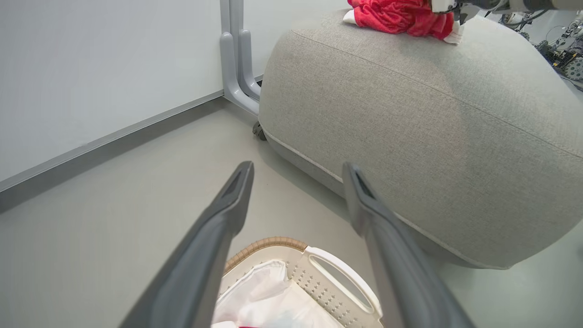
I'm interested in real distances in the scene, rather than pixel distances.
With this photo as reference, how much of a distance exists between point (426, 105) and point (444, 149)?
0.068 metres

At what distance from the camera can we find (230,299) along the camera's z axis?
0.318 metres

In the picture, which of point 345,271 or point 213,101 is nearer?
point 345,271

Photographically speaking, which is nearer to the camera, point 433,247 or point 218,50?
point 433,247

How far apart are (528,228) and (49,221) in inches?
32.73

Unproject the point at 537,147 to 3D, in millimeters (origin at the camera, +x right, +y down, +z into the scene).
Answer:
(309, -32, 263)

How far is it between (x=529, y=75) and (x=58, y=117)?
828 millimetres

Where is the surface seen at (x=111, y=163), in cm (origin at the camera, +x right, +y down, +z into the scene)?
(-45.5, -2.3, 53.8)

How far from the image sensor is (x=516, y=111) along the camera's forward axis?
0.276m

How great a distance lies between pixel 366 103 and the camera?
34.8 cm

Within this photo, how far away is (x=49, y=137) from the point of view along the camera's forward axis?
1.346ft

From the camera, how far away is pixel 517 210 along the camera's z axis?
0.287 metres

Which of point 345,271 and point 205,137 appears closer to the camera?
point 345,271

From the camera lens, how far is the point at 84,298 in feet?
1.132

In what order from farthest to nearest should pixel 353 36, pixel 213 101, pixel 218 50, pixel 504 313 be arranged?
1. pixel 213 101
2. pixel 218 50
3. pixel 504 313
4. pixel 353 36

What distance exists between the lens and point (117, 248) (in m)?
0.408

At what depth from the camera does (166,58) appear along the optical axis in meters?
0.513

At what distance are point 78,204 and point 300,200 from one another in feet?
1.608

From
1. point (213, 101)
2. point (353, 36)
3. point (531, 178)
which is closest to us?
point (531, 178)

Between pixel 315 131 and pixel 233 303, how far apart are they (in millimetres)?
318

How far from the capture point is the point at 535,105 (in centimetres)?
27.7

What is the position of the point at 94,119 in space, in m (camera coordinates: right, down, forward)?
(-0.430, -0.115, 0.462)

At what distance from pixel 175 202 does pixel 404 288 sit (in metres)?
0.524
